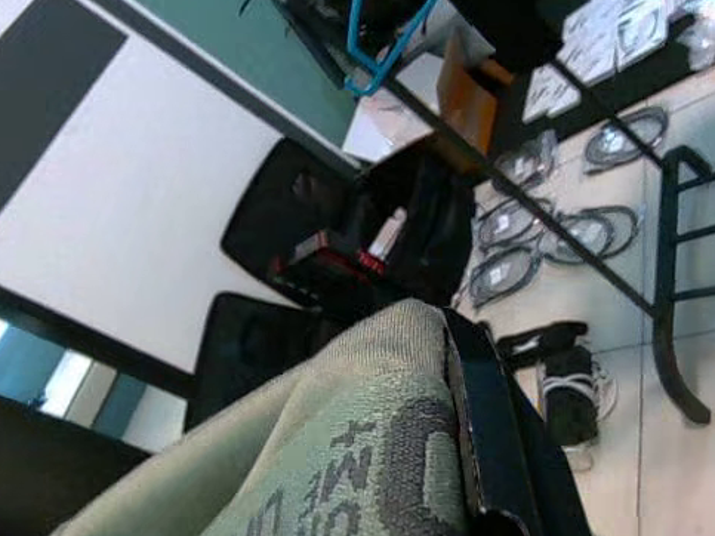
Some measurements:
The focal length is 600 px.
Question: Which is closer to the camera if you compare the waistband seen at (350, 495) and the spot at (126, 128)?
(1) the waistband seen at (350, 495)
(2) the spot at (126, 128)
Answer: (1)

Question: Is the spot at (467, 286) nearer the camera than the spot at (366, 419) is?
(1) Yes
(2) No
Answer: (2)

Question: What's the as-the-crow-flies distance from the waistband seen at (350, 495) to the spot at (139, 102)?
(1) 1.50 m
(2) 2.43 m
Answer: (1)

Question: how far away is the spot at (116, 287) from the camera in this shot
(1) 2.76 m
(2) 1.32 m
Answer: (2)

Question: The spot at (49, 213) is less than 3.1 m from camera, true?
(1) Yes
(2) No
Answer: (1)

